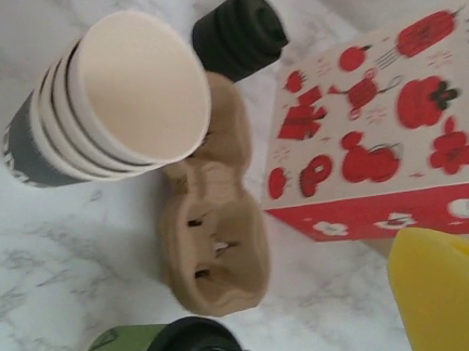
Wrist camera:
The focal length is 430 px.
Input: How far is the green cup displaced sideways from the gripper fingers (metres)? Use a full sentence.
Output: With respect to the gripper tips, the lateral displacement of the green cup is 0.009 m right.
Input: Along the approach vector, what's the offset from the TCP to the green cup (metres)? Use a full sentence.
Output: In the gripper's forward direction, the gap from the tips to the green cup measures 0.079 m.
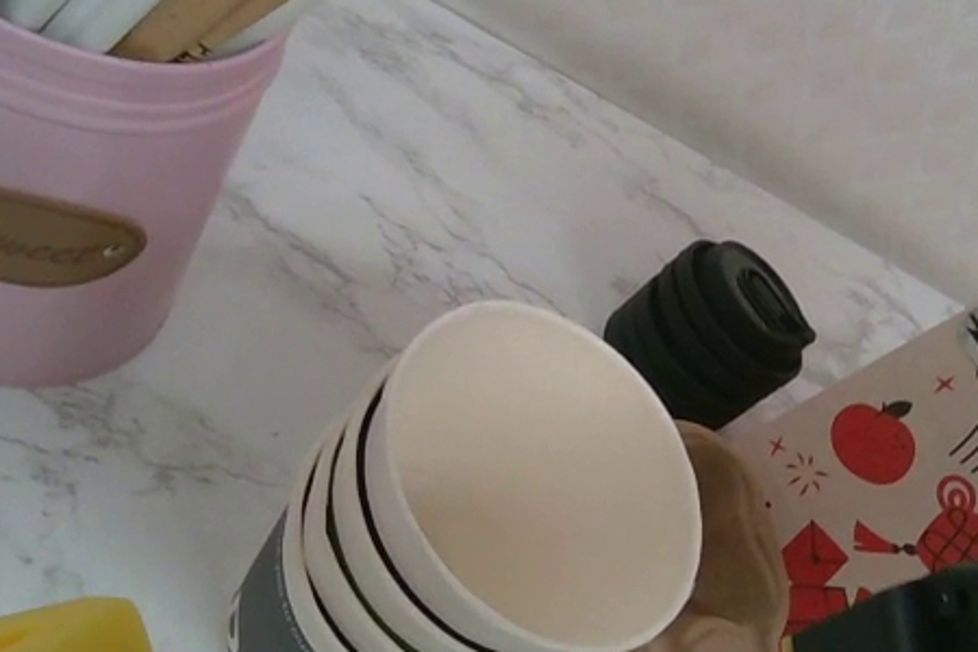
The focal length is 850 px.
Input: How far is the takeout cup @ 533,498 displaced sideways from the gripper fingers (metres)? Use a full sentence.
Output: With respect to the gripper tips, the lateral displacement of the takeout cup @ 533,498 is 0.014 m left.
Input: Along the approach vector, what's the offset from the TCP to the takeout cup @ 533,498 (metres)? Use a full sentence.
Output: In the gripper's forward direction, the gap from the tips to the takeout cup @ 533,498 measures 0.134 m.
